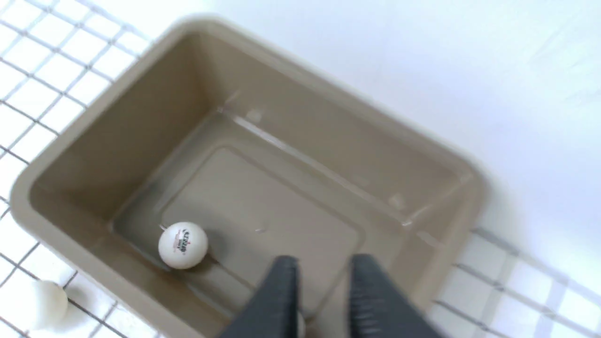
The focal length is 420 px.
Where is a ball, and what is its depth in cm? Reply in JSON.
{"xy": [182, 241], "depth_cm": 35.6}
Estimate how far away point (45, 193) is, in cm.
32.0
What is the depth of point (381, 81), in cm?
32.4
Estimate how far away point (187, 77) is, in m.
0.40
